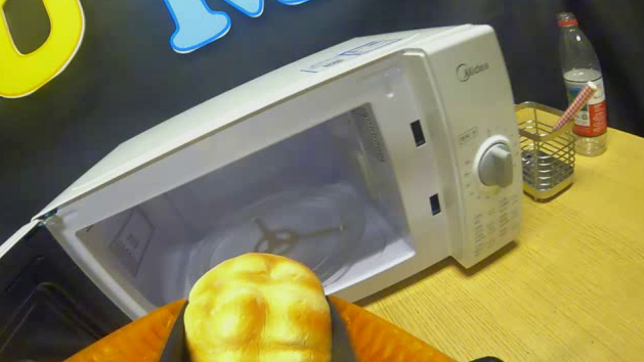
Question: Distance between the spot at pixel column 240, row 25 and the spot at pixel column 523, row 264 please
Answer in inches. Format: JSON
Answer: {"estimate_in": 21.4}

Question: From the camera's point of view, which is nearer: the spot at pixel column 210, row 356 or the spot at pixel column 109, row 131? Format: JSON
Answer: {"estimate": "spot at pixel column 210, row 356"}

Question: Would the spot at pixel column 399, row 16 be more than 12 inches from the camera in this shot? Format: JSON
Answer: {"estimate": true}

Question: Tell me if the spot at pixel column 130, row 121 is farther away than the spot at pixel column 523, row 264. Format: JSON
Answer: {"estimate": true}

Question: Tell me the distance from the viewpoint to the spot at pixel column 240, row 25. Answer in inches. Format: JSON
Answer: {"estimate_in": 18.8}

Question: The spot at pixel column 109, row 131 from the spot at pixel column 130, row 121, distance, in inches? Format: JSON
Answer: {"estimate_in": 1.8}

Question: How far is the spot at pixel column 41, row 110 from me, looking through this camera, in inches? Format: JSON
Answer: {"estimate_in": 16.7}

